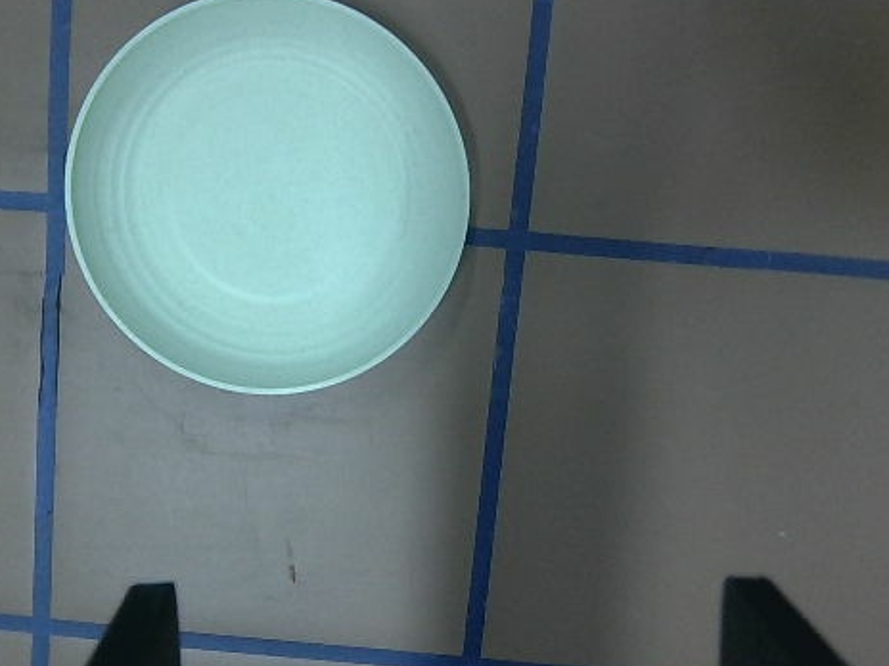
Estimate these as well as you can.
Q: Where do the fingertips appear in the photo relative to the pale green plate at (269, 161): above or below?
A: Below.
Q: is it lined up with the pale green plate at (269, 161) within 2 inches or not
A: No.
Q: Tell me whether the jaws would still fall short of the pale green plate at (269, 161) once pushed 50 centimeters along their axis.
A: No.
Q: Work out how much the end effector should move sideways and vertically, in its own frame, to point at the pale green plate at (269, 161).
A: 2.6 inches left; 3.5 inches up.
